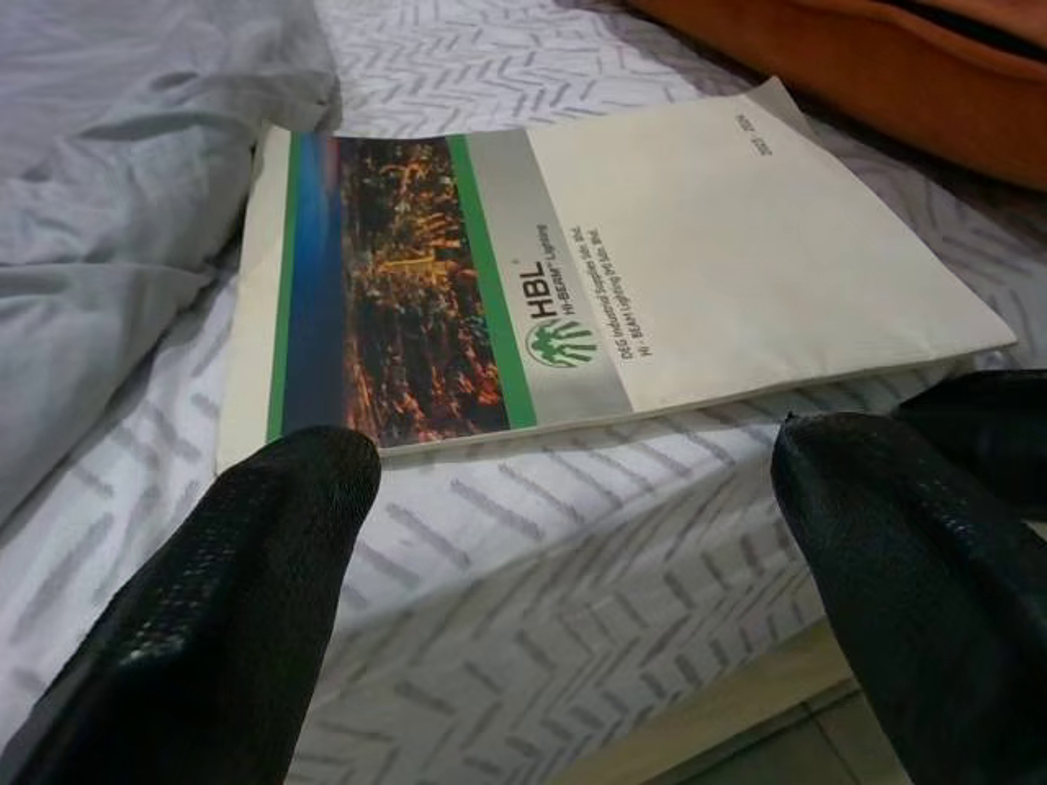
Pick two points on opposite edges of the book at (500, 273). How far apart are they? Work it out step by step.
Real span ≈ 27.8 cm
Endpoints: (240, 299), (912, 233)
Apparent span = √((912 − 240)² + (299 − 233)²) = 675 px
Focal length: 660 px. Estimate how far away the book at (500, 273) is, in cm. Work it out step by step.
Distance = focal length × real span / apparent span = 660 × 27.8 / 675 = 27.2 cm
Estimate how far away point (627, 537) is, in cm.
22.6
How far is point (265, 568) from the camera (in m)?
0.066
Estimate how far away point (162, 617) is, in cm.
5.7
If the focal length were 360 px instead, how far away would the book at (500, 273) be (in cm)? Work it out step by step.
Distance = focal length × real span / apparent span = 360 × 27.8 / 675 = 14.8 cm
